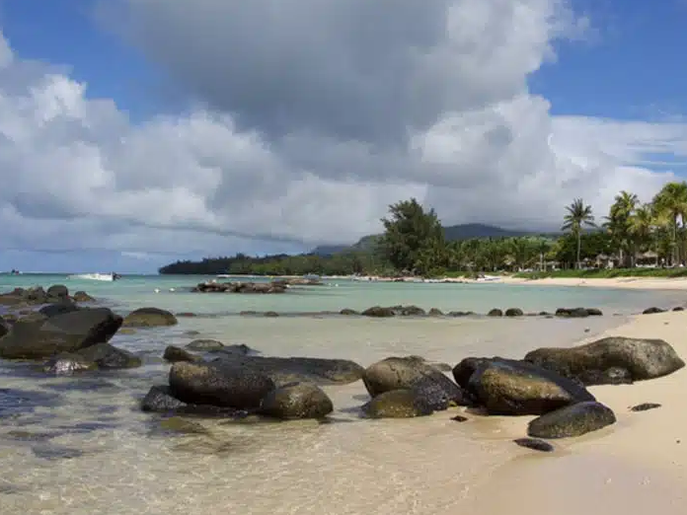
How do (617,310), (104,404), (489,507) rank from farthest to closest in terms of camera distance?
(617,310), (104,404), (489,507)

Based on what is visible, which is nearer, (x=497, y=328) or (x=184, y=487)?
(x=184, y=487)

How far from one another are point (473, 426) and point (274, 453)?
282 centimetres

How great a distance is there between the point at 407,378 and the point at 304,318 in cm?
2389

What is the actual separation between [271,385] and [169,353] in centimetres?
671

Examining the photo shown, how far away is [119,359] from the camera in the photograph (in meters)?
17.0

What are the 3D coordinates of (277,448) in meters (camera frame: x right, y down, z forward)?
(-0.77, 2.29, 8.91)

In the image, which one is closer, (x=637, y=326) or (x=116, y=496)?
(x=116, y=496)

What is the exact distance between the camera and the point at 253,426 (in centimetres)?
1035

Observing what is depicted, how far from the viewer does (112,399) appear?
12672 mm

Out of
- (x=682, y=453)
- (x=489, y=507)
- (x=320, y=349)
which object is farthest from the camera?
(x=320, y=349)

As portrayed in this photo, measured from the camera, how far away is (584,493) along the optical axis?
643 centimetres

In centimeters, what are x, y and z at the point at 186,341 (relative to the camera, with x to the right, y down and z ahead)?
(-489, 264, 2338)

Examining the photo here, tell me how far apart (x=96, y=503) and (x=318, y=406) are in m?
4.54

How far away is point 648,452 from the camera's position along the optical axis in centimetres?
767

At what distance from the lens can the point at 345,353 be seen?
19182 mm

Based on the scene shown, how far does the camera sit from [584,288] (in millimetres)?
75408

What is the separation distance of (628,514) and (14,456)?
663cm

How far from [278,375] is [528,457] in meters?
6.17

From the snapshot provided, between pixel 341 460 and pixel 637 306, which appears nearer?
pixel 341 460

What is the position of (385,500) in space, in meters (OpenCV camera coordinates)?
(0.39, 2.19, 6.63)

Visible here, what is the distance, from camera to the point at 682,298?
45278mm

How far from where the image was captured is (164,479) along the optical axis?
7.55 meters
